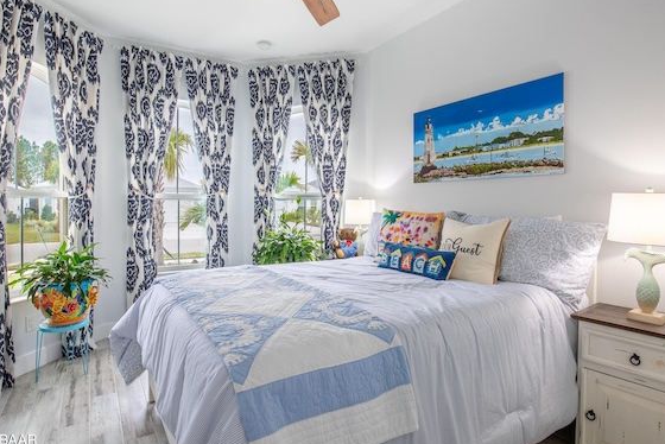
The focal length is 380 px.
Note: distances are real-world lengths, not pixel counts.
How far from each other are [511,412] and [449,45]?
8.81 ft

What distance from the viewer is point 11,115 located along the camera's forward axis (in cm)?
249

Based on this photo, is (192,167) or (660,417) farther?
(192,167)

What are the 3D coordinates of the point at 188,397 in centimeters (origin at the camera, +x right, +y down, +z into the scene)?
(-48, 58, 125)

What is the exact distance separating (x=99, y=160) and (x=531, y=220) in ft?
11.8

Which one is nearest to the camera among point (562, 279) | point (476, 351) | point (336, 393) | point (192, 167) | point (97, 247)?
point (336, 393)

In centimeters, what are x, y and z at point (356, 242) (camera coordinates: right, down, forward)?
(25, 21, 396)

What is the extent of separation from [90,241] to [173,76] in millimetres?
1793

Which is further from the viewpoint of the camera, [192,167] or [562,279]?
[192,167]

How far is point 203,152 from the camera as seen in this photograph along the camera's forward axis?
3.95 meters

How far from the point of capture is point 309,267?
2.72 meters

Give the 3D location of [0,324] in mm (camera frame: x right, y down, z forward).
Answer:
(-2174, 671, 2431)

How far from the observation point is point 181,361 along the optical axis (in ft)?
4.60

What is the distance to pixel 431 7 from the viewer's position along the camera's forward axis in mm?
3107

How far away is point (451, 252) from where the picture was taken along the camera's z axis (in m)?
2.33

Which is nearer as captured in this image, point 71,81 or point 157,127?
point 71,81

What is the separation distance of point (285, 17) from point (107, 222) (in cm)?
249

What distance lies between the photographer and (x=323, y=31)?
11.4 ft

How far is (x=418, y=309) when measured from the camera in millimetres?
1659

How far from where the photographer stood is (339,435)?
1.19m

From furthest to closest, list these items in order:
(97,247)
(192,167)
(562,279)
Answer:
(192,167), (97,247), (562,279)

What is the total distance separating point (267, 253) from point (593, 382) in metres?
2.72

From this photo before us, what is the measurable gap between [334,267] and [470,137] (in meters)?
1.44
